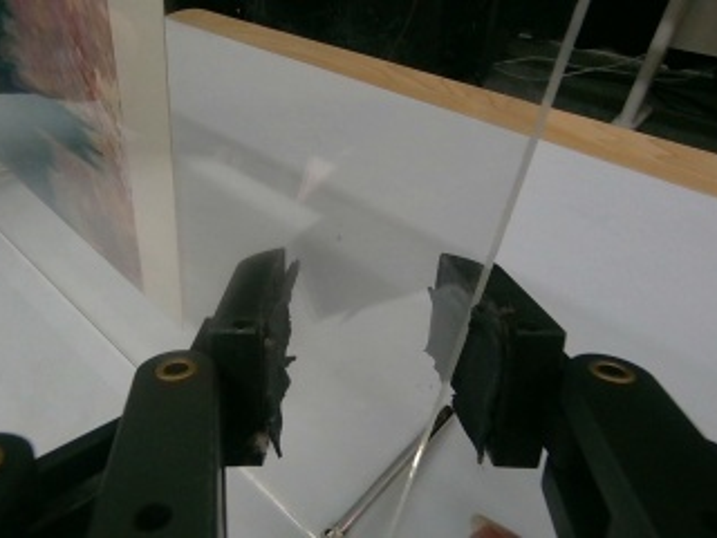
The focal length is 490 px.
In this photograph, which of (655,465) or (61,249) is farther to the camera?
(61,249)

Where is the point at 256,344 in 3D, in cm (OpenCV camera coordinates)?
(-1.5, 1.1, 7.2)

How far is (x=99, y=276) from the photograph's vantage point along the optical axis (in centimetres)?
24.4

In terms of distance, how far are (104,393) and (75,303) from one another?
60 millimetres

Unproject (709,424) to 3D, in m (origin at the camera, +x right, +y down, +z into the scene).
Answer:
(0.132, 0.059, 0.197)

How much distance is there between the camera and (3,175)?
1.004ft

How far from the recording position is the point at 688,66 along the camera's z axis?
1763 millimetres

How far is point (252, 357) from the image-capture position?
0.07m

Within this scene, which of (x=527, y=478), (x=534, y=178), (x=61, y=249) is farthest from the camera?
(x=534, y=178)

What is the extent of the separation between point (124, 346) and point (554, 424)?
0.20 metres

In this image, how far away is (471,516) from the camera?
0.17m

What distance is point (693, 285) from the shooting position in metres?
0.25

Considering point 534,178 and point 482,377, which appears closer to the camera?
point 482,377

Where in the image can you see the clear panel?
(346, 169)

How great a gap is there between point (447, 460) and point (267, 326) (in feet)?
0.42

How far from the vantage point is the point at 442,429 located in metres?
0.19

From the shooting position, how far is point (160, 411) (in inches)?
2.30

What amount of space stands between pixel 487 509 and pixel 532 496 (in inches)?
0.66
